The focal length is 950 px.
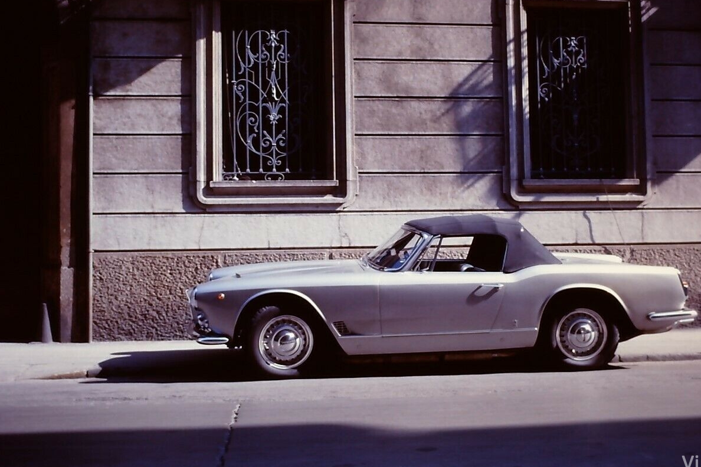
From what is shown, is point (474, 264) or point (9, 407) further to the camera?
point (474, 264)

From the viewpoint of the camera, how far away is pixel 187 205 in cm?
1188

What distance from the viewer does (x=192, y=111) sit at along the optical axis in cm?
1193

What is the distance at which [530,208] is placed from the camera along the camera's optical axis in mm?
12316

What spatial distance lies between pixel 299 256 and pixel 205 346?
1733 millimetres

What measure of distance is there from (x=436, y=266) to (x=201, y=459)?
401 centimetres

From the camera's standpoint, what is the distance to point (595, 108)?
507 inches

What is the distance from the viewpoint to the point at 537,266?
347 inches

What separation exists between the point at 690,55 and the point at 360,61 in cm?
447

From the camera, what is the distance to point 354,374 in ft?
29.5

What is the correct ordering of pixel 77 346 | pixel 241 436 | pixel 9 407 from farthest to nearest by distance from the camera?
pixel 77 346, pixel 9 407, pixel 241 436

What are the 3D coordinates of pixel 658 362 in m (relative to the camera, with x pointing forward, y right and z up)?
(9.73, 3.17, -1.33)

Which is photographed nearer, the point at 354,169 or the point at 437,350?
the point at 437,350

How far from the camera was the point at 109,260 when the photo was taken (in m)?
11.7

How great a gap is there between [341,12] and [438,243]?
4.58 metres

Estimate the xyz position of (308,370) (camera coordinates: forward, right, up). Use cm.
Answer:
(876, -38, -125)

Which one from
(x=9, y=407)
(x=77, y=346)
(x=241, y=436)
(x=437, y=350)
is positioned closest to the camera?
(x=241, y=436)

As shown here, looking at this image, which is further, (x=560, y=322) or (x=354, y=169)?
(x=354, y=169)

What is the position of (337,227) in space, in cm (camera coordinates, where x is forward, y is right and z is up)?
(1204, -17, 8)

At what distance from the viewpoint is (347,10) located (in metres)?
12.1

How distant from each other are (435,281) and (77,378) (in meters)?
3.52

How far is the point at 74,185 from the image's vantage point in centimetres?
1181

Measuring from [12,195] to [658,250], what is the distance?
27.7 ft
